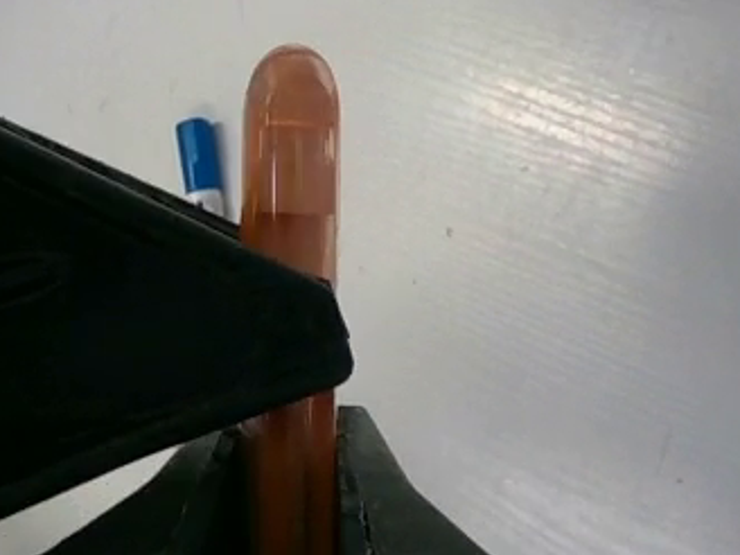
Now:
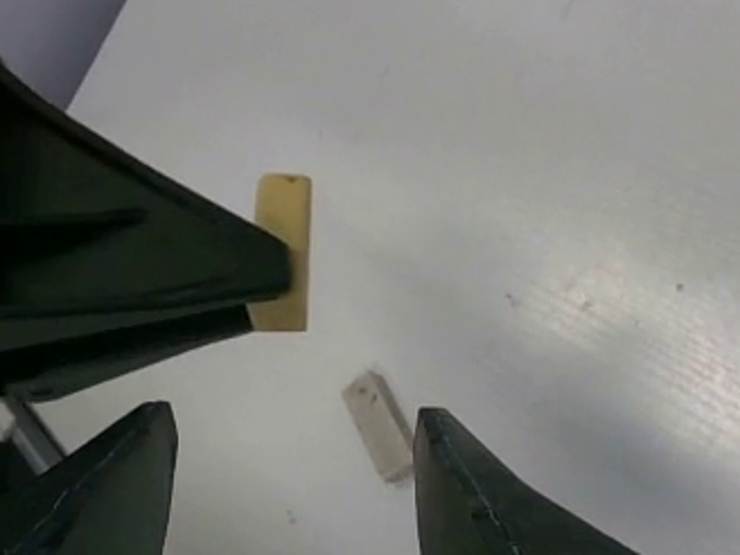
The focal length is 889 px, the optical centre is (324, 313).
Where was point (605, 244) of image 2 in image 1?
[365, 192]
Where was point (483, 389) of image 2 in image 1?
hidden
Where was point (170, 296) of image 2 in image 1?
moved
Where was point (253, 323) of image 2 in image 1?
moved
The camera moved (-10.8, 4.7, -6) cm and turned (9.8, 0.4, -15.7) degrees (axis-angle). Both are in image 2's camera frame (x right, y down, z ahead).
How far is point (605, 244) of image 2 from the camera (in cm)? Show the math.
In image 1: (365, 192)
Lens distortion: small
Without the rotation = (365, 192) rotated by (-9.8, -0.4, 15.7) degrees = (369, 358)
Shift in x = 369 - 605 = -236 px
Pixels from centre = 369 - 324 = 45 px
Depth = (focal length * move right - pixels from centre * move ahead) / shift = (889 * (-10.8) - 45 * (-6)) / (-236) = (-9601.2 - (-270)) / (-236) = -9331.2 / (-236) = 39.5 cm
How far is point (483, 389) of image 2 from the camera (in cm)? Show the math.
In image 1: hidden, so can't triangulate
Estimated depth ~ 41.1 cm
